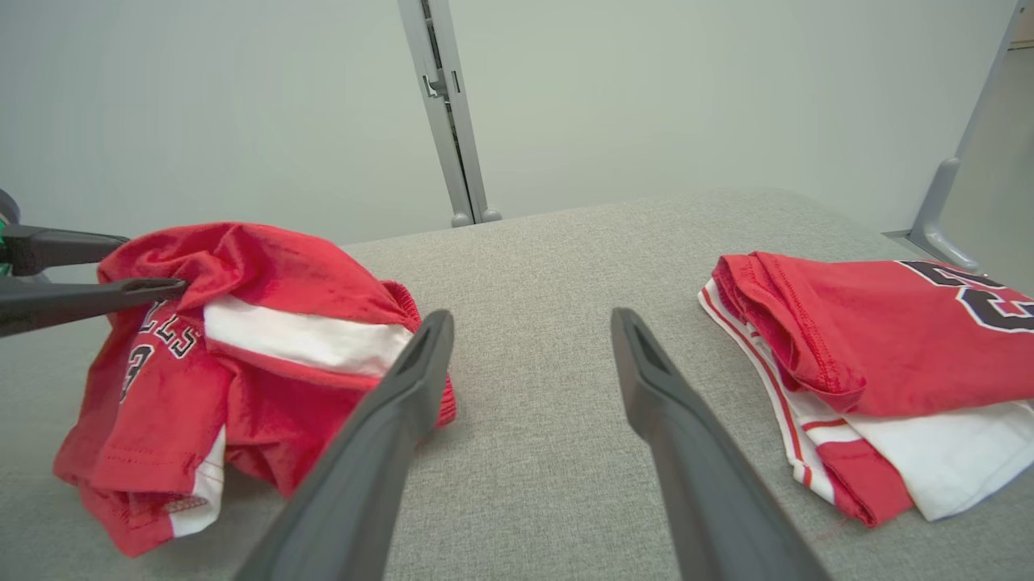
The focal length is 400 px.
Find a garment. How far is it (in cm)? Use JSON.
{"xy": [258, 282], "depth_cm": 24.0}
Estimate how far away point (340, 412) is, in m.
0.229
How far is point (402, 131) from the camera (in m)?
0.748
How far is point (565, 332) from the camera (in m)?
0.299
